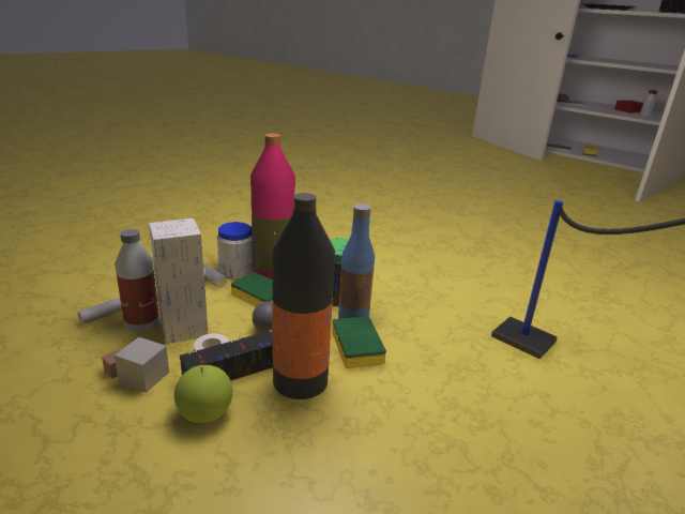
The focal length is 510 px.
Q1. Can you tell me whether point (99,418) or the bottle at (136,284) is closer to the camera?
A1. point (99,418)

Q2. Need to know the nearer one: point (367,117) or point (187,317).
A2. point (187,317)

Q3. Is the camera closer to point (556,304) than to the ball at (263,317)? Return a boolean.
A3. false

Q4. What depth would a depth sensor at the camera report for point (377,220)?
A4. approx. 144.9 centimetres

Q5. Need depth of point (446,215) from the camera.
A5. approx. 151.0 centimetres

